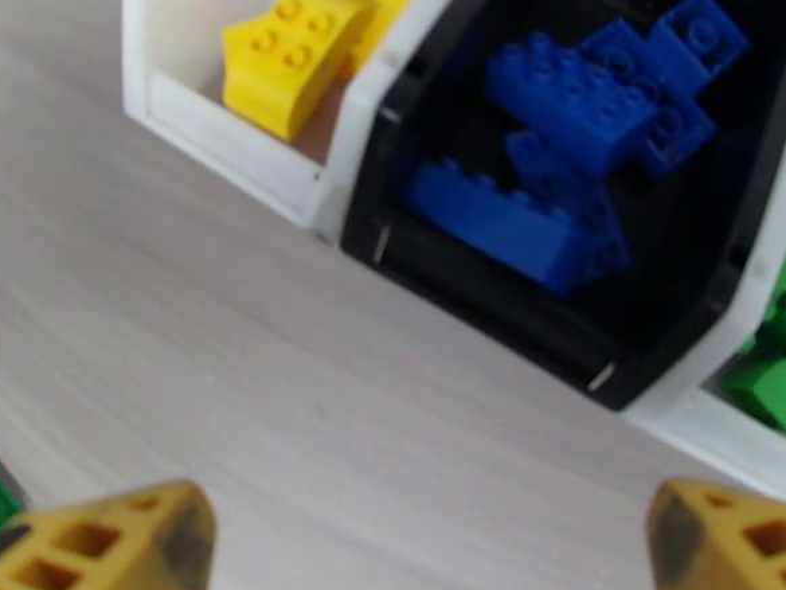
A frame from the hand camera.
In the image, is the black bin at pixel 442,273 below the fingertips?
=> No
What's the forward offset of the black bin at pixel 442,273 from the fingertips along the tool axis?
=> Roughly 0.109 meters
